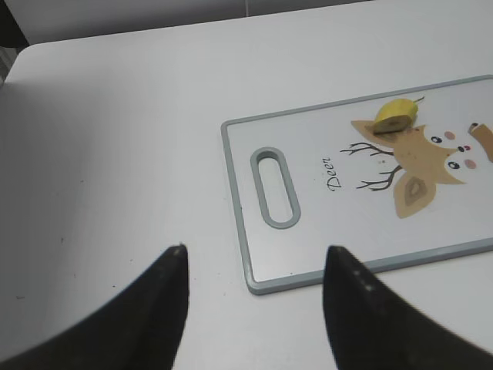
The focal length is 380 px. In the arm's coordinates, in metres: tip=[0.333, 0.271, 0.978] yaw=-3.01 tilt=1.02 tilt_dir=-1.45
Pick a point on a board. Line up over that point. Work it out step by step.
Board: at (323, 232)
Going straight down, the gripper lands: below the picture
Offset right in the picture ≈ 0.077 m
Offset up in the picture ≈ 0.137 m
Picture right, in the arm's axes = (cos(yaw), sin(yaw)) = (cos(-3.01), sin(-3.01)) = (-0.991, -0.131)
Picture up, in the arm's axes = (-sin(yaw), cos(yaw)) = (0.131, -0.991)
Move = offset right × picture right + offset up × picture up = 0.077 × (-0.991, -0.131) + 0.137 × (0.131, -0.991) = (-0.058, -0.146) m
Target = tip + move = (0.333, 0.271) + (-0.058, -0.146) = (0.275, 0.125) m
Distance to move = √((-0.058)² + (-0.146)²) = 0.157 m
Already lined up (within 0.02 m)? 0.157 ≥ 0.02, so no
